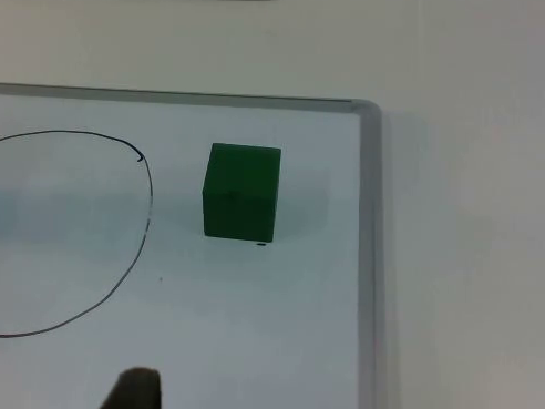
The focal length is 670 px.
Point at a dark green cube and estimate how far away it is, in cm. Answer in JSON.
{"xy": [240, 186], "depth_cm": 45.4}
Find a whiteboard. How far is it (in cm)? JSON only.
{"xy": [253, 330], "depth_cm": 43.7}
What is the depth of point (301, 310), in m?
0.444
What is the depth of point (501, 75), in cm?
59.8
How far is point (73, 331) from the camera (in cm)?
44.7
